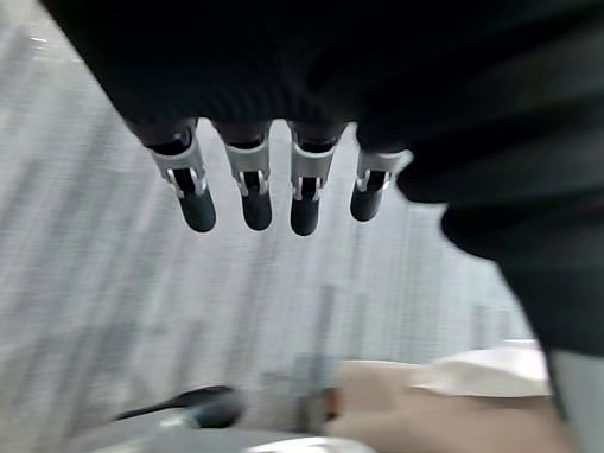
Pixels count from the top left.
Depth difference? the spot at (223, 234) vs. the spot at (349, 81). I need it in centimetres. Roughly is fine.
69 cm
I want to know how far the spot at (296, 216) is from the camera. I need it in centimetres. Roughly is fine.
19 cm
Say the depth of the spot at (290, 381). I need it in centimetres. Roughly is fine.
67 cm
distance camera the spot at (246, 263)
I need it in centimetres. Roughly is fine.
74 cm
